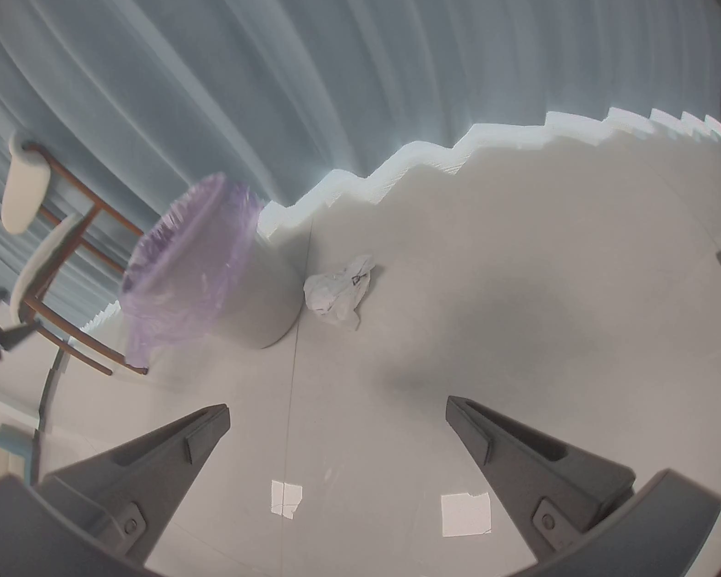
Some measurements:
Q: depth of the surface at (444, 395)
I need it in centimeters. A rough figure will do.
A: 26 centimeters
Q: Distance of the surface at (249, 285) from the lens (centimeters)? A rough figure will do.
A: 31 centimeters
Q: Q: distance between the surface at (444, 395) and the surface at (249, 285) (centimeters)? A rough figure will do.
A: 29 centimeters
Q: What's the additional depth of the surface at (326, 254) compared with the surface at (417, 495) (centimeters)? A rough figure will do.
A: 28 centimeters
Q: What's the distance between the surface at (356, 358) and the surface at (326, 254) (centimeters)? A rough figure will do.
A: 24 centimeters
Q: Is the surface at (496, 297) nearer than 61 centimeters to the camera or not?
A: yes
